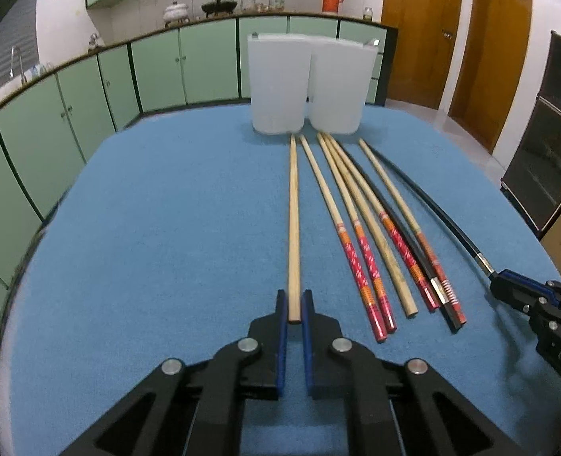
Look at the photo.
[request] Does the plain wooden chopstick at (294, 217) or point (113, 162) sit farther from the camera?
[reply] point (113, 162)
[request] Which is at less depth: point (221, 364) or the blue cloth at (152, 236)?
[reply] point (221, 364)
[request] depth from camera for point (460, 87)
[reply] 1799 mm
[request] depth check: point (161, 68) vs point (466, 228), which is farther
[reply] point (161, 68)
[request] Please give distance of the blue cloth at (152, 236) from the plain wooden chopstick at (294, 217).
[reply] 112 mm
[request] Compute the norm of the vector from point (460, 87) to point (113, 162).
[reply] 3023 mm
